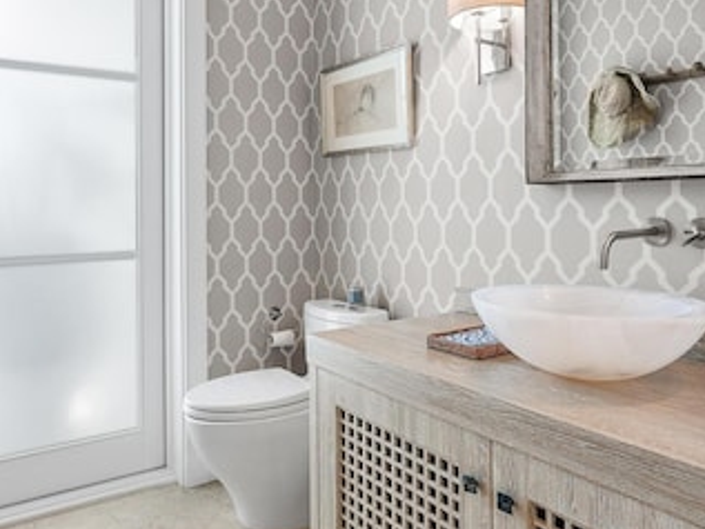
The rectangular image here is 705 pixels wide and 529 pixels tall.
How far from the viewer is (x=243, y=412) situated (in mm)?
1910

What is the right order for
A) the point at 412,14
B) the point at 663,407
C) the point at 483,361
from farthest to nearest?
1. the point at 412,14
2. the point at 483,361
3. the point at 663,407

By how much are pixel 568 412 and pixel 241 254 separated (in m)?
1.64

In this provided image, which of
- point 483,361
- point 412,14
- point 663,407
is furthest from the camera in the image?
point 412,14

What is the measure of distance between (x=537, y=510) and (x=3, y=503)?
72.8 inches

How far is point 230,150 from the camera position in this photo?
7.92 ft

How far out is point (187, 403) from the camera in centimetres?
195

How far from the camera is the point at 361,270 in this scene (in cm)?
245

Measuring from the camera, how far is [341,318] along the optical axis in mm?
2280

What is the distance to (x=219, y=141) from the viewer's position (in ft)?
7.82

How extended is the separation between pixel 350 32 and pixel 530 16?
0.91 meters

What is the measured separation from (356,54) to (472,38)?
1.96 ft

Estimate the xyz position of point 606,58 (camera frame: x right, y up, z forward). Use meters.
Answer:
(0.62, 0.52, 1.58)

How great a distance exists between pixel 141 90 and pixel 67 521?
4.99ft

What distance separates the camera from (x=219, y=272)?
7.99ft

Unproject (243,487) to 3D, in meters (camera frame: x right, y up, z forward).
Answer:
(-0.34, -0.68, 2.02)

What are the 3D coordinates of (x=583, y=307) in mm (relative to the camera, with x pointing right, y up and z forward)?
(507, -89, 1457)

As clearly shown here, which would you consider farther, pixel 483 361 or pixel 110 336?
pixel 110 336

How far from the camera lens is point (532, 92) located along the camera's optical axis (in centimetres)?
170

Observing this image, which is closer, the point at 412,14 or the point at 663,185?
the point at 663,185

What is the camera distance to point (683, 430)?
0.99 m

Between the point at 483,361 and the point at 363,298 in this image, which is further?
the point at 363,298

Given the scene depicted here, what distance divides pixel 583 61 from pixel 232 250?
142cm
